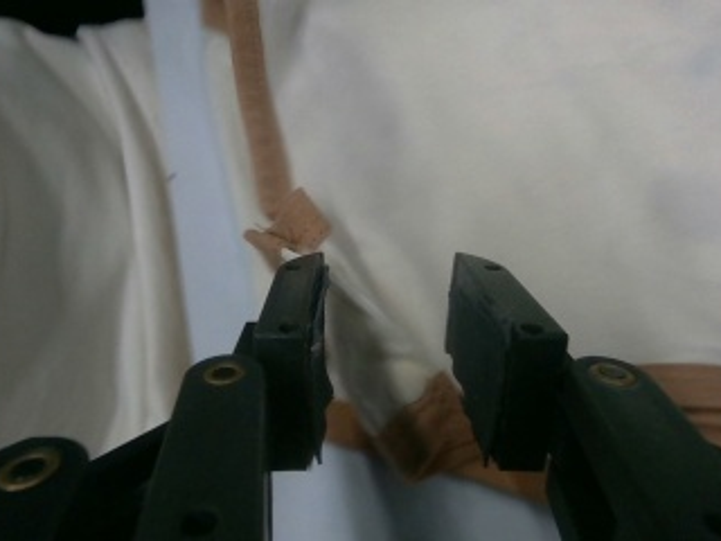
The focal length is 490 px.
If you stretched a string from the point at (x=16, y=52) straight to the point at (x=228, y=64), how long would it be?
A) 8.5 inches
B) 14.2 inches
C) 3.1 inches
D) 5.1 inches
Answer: D) 5.1 inches
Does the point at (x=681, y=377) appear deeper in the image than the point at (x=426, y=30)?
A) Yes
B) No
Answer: B) No
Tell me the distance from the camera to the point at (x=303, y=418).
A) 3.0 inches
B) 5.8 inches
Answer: A) 3.0 inches
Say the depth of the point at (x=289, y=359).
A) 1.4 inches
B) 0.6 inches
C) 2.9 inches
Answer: C) 2.9 inches
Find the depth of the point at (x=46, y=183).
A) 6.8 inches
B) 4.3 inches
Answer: A) 6.8 inches
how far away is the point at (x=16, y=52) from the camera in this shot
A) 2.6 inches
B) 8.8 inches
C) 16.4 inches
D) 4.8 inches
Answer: B) 8.8 inches
